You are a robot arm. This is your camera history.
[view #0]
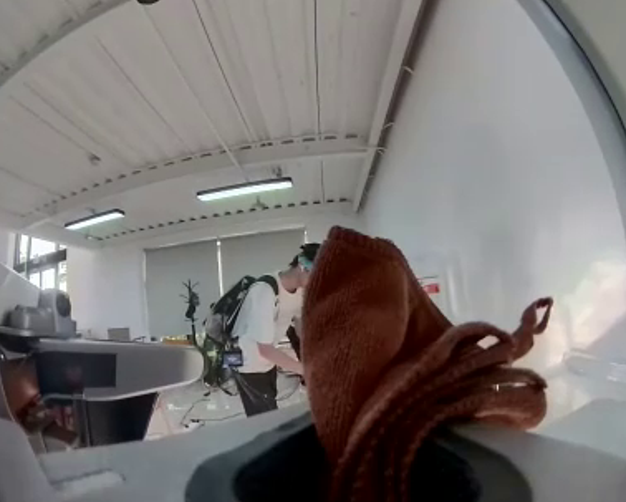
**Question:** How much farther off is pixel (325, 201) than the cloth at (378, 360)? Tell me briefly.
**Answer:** Estimated 14.2 ft.

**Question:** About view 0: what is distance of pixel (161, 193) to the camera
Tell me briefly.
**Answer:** Depth: 11.3 ft.

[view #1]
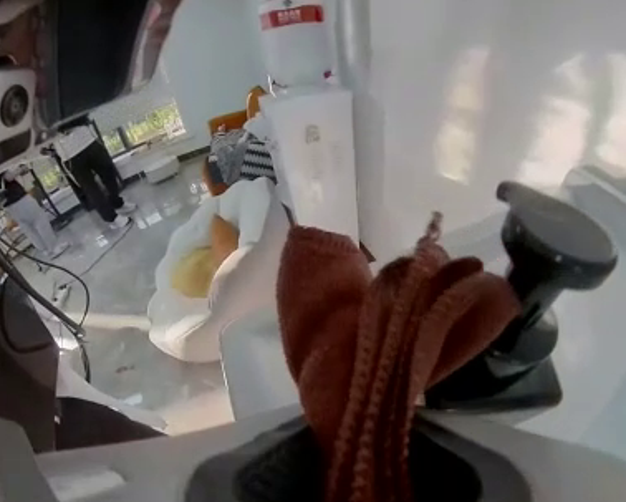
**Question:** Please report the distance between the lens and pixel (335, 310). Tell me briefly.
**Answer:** Pixel (335, 310) sits about 0.3 ft away.

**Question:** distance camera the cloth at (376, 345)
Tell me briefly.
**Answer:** Roughly 0.3 ft.

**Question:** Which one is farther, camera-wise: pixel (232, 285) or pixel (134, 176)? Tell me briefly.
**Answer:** That's pixel (134, 176).

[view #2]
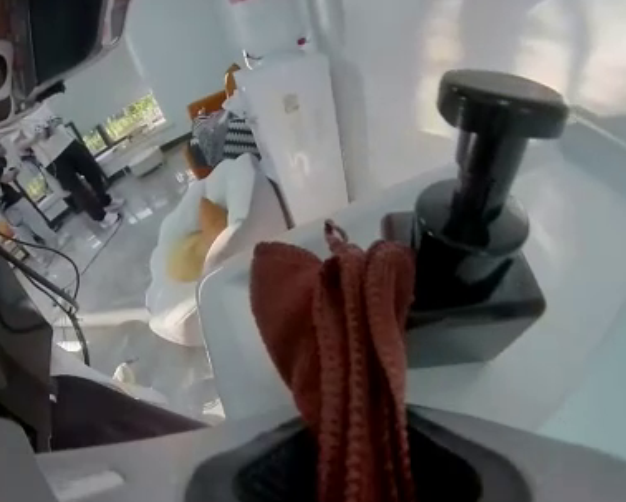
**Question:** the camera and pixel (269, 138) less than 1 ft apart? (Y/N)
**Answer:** N

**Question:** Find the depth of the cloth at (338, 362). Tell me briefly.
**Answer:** Close to 0.3 ft.

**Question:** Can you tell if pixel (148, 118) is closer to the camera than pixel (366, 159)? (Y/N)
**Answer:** N

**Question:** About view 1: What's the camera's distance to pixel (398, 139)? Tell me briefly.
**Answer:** Roughly 2.3 ft.

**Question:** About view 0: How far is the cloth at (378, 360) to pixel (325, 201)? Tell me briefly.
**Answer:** I'd say 14.5 ft.

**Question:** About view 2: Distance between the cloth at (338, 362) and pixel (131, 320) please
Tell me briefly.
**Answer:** 5.5 ft

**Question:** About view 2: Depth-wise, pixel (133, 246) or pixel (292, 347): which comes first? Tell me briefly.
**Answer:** Pixel (292, 347) is nearer the lens.

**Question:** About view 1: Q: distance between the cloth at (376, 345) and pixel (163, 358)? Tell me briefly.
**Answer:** Estimated: 4.5 ft.

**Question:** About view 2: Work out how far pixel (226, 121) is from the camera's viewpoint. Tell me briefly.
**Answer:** 4.6 ft.

